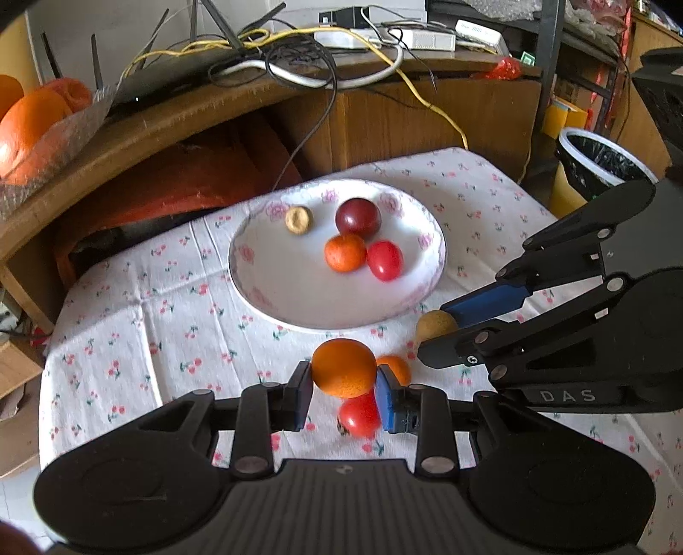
pixel of the red tomato: (385,261)
dark plum in view: Yes
tan fruit in view: Yes
white cherry-print cloth position in the image: (150,308)
